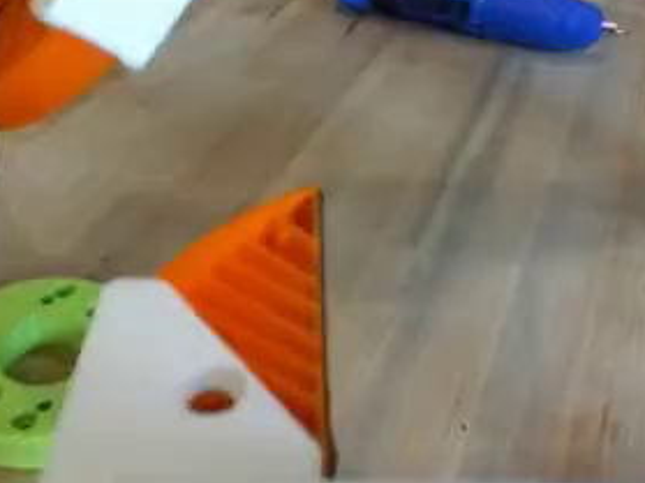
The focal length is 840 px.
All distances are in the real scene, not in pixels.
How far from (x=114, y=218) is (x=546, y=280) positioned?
0.774ft

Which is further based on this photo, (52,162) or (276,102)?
(276,102)

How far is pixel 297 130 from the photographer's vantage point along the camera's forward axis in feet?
1.789

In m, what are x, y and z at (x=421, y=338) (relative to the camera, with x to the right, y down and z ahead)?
(0.048, 0.047, 0.412)

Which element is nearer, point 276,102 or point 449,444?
point 449,444

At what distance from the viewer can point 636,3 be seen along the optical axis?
0.784 metres

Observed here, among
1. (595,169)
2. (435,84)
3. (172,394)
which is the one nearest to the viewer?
(172,394)

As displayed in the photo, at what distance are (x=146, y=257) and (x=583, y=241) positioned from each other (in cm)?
24.7

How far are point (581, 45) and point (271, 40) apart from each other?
247 millimetres

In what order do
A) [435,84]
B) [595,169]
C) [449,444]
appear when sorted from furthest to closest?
[435,84] → [595,169] → [449,444]

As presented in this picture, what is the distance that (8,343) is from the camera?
0.359 metres

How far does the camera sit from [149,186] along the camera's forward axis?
48.1 cm

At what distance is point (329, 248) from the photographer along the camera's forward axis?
0.456 metres

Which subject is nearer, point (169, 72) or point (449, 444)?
point (449, 444)

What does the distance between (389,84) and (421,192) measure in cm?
13.2

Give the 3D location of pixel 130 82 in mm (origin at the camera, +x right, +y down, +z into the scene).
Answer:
(-131, -109, 568)

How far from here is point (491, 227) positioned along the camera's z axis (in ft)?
1.601

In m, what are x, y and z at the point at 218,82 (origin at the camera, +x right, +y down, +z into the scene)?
(-0.073, -0.112, 0.581)

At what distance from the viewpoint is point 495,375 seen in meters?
0.400

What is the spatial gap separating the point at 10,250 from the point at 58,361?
85 millimetres

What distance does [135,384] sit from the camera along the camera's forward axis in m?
0.120

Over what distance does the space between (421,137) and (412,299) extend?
159 mm

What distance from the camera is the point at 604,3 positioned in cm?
77.5
